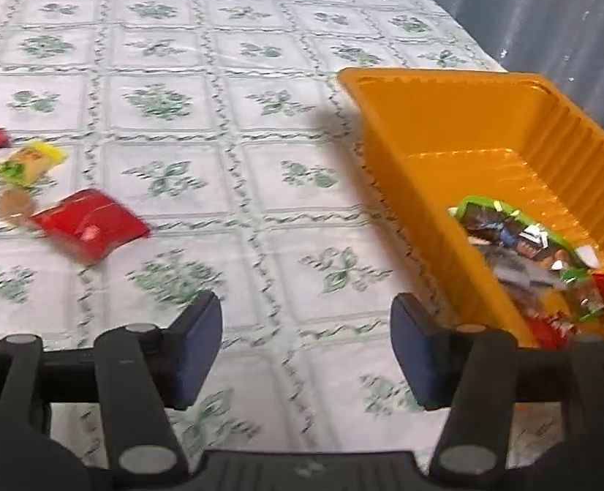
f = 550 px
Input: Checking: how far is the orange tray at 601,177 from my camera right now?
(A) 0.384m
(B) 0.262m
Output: A
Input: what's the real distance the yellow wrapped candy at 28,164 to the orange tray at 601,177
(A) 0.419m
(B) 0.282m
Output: A
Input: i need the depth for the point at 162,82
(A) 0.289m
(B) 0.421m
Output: B
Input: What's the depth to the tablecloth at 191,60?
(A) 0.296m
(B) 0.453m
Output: B
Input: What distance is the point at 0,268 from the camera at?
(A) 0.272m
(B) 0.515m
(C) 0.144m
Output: A
